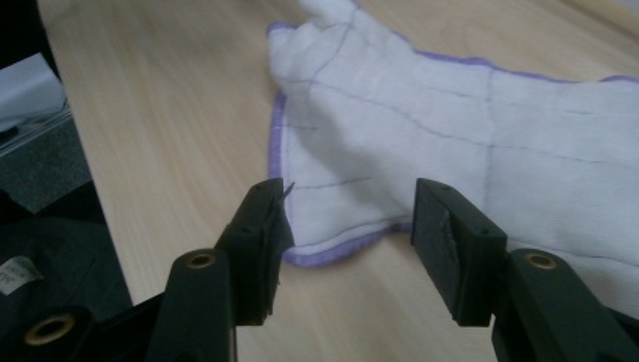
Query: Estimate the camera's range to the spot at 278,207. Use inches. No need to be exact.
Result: 3 inches
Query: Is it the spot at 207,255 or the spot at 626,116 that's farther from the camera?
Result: the spot at 626,116
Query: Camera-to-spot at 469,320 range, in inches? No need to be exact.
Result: 3 inches
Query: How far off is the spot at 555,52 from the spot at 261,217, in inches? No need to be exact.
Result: 9 inches
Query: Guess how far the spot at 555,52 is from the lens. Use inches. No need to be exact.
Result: 8 inches
